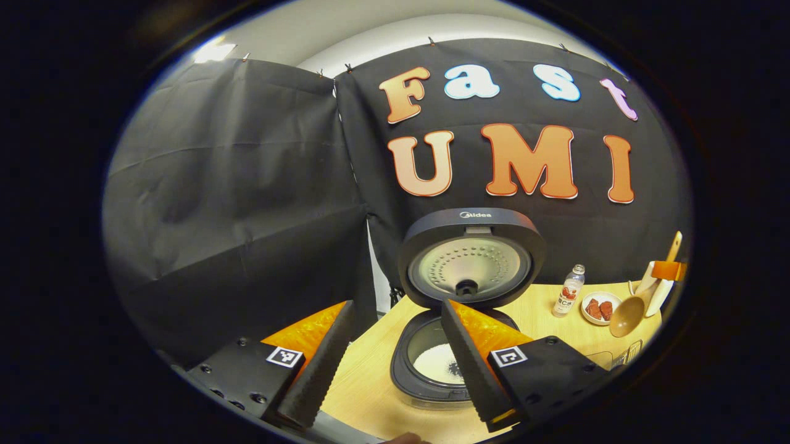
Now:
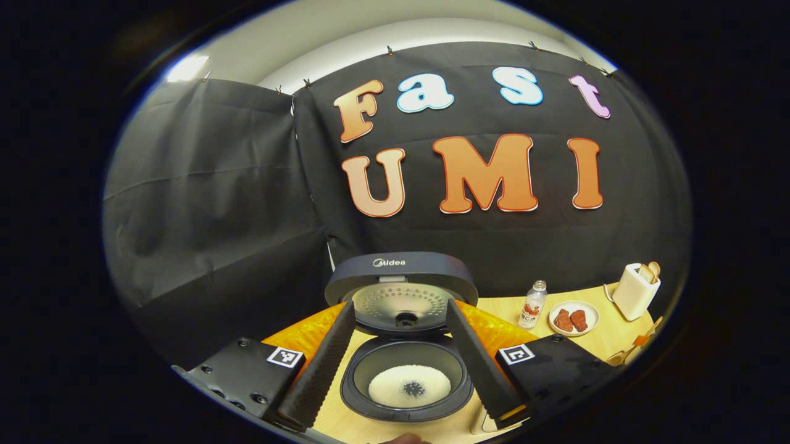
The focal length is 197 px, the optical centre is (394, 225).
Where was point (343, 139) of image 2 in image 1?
[390, 120]
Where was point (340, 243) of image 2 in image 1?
[380, 221]
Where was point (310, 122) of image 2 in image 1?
[354, 104]
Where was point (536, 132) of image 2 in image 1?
[576, 126]
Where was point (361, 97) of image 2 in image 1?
[408, 82]
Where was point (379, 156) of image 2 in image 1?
[427, 137]
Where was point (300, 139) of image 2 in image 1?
[343, 119]
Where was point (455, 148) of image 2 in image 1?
[503, 134]
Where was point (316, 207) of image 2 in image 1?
[358, 185]
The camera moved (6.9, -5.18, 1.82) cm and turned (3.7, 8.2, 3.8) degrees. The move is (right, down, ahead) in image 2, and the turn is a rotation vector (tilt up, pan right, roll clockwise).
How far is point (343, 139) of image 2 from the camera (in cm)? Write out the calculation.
Same point in image 1: (390, 120)
Lens distortion: too large to triangulate
Estimated depth: about 88.2 cm
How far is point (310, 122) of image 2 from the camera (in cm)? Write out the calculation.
Same point in image 1: (354, 104)
Lens distortion: too large to triangulate
Estimated depth: about 94.5 cm
